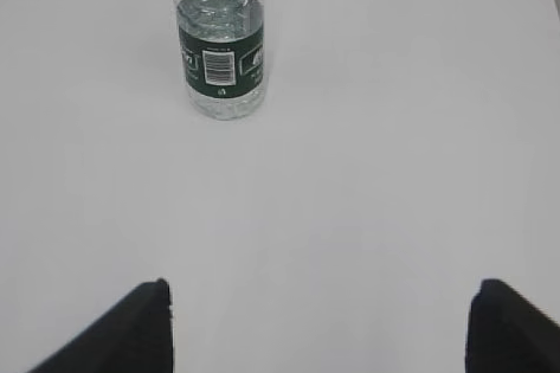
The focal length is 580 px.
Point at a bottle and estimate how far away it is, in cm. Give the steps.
Position in the image: (218, 23)
Edges: (177, 19), (264, 15)
Span in pixels = sqrt((264 - 177)^2 + (19 - 15)^2) = 87 px
Real span ≈ 5.8 cm
Distance = focal length * real span / span in pixels = 580 * 5.8 / 87 = 38.7 cm
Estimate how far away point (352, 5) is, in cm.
54.6
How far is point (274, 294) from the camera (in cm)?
36.3
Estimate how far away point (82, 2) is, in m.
0.513
